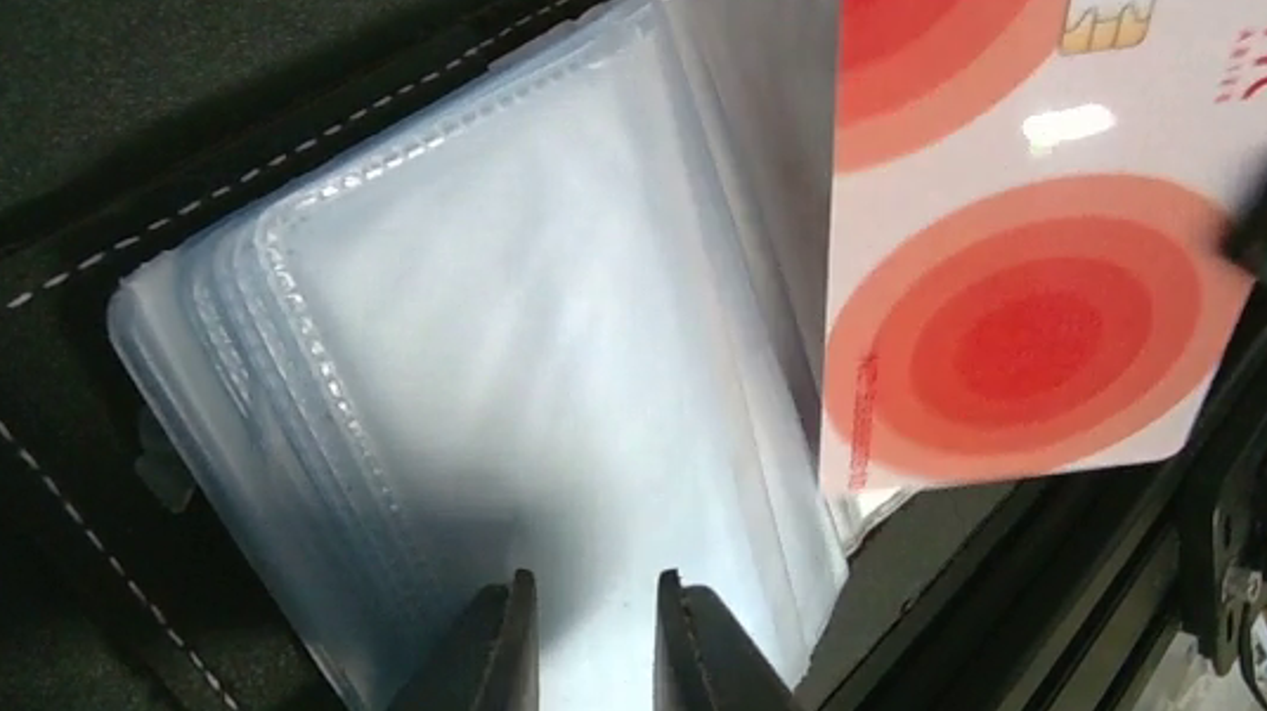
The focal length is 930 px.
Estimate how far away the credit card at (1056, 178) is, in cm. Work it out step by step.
Actual size ≈ 4.9 cm
Edge pixels: (833, 178), (1251, 178)
Size in the image = 1251 − 833 = 418 px
Distance from the camera = focal length × actual size / size in the image = 930 × 4.9 / 418 = 10.9 cm
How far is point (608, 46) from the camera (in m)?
0.100
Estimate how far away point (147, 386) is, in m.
0.074
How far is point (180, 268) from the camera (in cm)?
7.2
